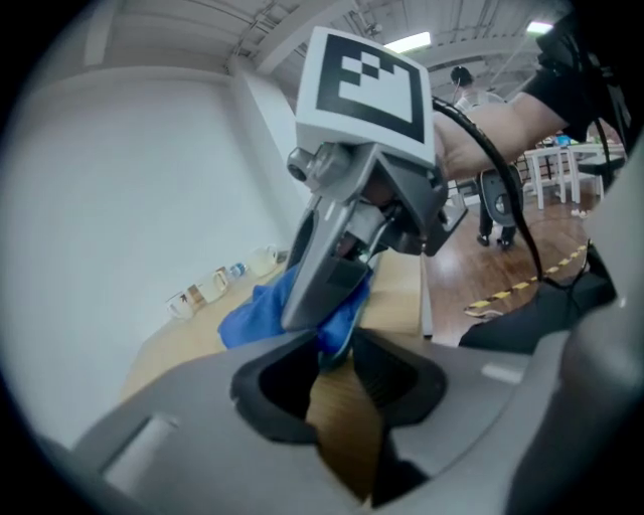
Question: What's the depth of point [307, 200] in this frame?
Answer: 1.185 m

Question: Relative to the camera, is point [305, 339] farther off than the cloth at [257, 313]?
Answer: no

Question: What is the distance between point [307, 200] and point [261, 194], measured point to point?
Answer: 0.389 m

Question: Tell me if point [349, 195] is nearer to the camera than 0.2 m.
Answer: yes

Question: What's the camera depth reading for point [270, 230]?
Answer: 1.157 m

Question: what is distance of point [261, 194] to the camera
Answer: 1.133 m

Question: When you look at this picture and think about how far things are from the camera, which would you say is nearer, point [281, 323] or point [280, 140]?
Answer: point [281, 323]

